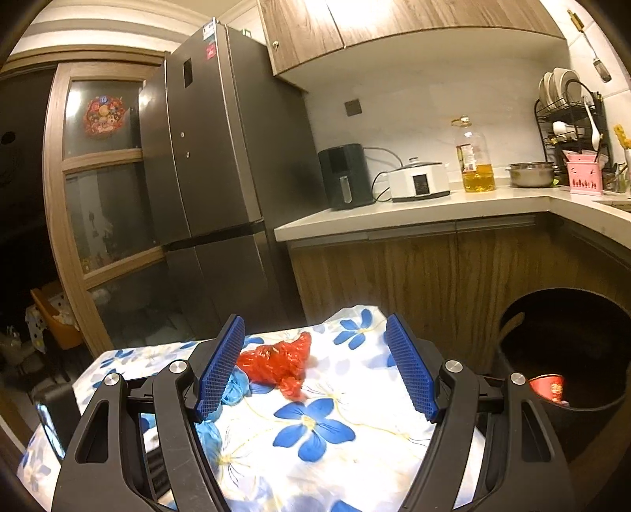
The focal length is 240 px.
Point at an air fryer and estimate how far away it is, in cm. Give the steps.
Pixel: (345, 175)
Opposite edges: (323, 182), (369, 172)
Size in the image = sqrt((369 - 323)^2 + (182 - 172)^2) = 47 px
Actual size: about 22.1 cm
Distance from the camera = focal length * actual size / size in the image = 240 * 22.1 / 47 = 112.9 cm
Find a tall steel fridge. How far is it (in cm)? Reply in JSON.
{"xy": [221, 157], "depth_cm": 77.5}
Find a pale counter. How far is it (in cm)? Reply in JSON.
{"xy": [414, 214], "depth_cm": 68.7}
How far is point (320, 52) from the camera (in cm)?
79.7
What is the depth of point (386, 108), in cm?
108.2
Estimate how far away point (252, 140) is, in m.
0.826
